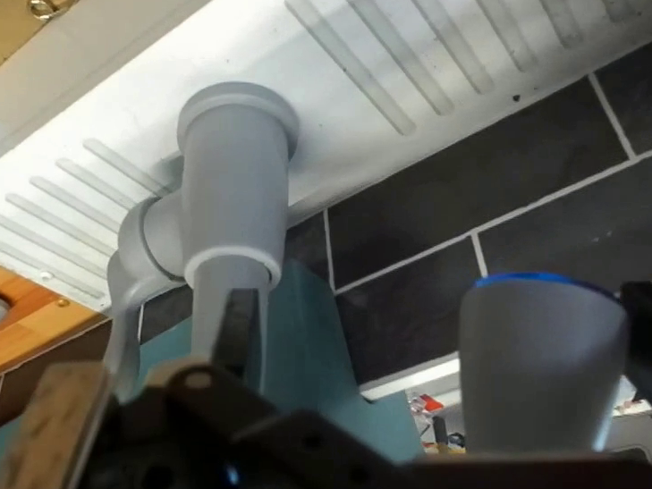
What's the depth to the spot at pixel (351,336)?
About 0.277 metres
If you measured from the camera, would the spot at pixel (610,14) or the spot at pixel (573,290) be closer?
The spot at pixel (573,290)
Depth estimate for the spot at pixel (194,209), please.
About 0.245 metres
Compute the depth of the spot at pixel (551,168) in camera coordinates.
About 0.259 metres
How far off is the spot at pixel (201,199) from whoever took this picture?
About 0.245 metres
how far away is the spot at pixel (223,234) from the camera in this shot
About 0.232 metres
